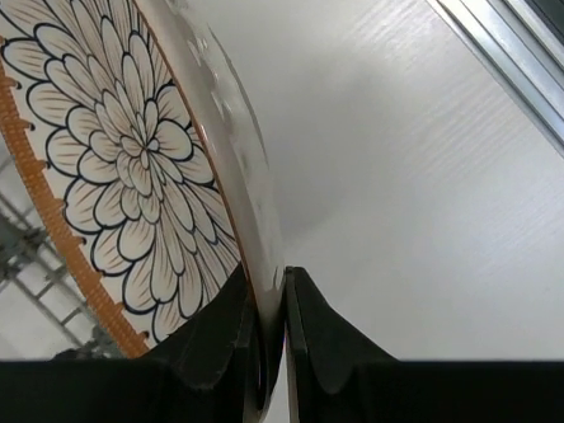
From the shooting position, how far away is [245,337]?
0.094m

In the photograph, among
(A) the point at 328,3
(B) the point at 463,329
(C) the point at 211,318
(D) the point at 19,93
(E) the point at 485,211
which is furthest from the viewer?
(B) the point at 463,329

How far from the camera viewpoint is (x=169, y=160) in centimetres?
19.8

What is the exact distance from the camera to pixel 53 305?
1.397 feet

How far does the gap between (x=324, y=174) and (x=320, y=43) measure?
0.301ft

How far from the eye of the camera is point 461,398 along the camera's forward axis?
33mm

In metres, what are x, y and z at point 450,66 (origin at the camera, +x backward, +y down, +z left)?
(-0.335, -0.098, -0.113)

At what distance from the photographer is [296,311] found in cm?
10.3

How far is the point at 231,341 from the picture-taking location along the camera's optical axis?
0.088 metres

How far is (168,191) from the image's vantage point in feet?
0.680

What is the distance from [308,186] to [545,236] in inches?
6.82

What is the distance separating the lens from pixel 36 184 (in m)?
0.238

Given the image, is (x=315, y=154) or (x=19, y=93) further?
(x=315, y=154)

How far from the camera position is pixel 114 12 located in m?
0.176

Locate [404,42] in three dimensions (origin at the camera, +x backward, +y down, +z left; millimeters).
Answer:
(-334, -114, -83)

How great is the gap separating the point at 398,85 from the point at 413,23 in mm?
41

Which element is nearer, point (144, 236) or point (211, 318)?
point (211, 318)

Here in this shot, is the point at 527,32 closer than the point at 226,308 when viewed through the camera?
No

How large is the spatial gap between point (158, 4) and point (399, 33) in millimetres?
269

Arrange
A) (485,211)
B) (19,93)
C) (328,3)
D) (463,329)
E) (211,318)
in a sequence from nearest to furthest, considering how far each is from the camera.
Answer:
(211,318) < (19,93) < (328,3) < (485,211) < (463,329)

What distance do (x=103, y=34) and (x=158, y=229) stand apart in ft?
0.277

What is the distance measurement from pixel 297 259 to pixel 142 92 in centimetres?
22.2

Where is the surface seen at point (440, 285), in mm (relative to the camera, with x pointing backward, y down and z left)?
(-377, 55, -119)
